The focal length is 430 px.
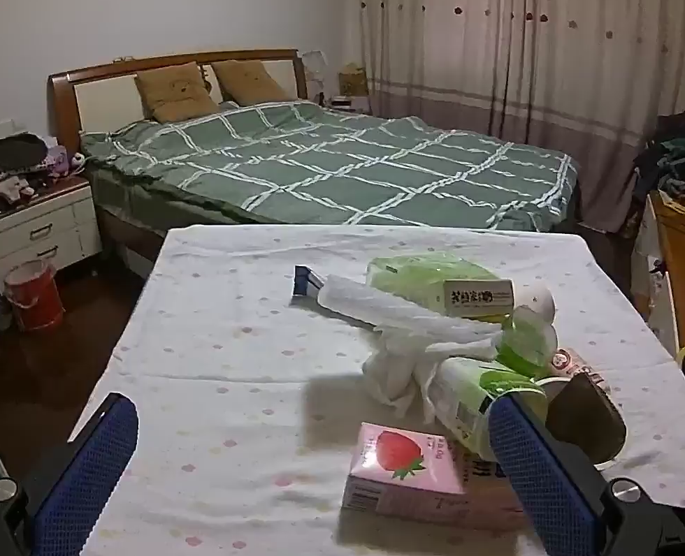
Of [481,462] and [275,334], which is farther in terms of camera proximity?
[275,334]

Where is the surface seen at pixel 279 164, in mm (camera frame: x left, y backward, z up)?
(243, -1646, 449)

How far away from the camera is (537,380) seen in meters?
0.325

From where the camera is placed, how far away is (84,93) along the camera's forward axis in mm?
1796

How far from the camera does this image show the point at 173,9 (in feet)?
6.861

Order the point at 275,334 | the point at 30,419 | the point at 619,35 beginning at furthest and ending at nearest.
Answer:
the point at 619,35
the point at 30,419
the point at 275,334

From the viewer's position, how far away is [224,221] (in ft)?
4.254

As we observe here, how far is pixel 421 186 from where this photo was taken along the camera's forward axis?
4.722ft

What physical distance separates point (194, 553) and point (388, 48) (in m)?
3.649

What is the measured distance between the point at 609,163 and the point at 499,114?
89.9 cm

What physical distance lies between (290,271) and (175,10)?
243.7 cm

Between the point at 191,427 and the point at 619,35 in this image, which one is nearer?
the point at 191,427

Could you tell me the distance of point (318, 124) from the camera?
2.425 metres

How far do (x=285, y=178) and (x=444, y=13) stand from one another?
7.870 feet

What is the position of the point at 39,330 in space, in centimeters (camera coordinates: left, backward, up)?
(126.9, -147.6, -22.2)

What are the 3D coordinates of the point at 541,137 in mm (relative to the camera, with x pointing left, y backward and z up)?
(-1461, -2776, 1016)

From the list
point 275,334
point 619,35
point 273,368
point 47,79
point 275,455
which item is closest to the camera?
point 275,455

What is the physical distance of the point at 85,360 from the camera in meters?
1.376

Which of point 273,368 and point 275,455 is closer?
point 275,455

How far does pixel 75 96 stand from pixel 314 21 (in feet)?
6.850

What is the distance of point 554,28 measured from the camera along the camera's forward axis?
2.406 meters

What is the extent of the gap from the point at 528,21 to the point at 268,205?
259.3 cm

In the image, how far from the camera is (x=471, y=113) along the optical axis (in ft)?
9.932
